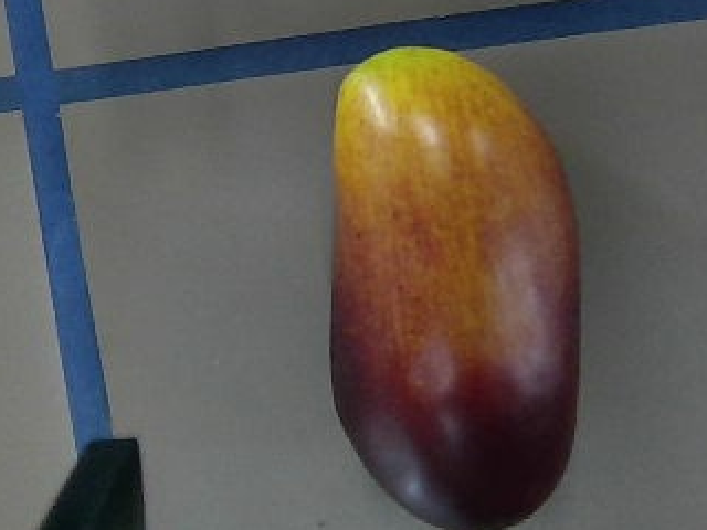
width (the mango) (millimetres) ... 56
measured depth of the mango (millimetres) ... 224
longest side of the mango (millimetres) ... 108
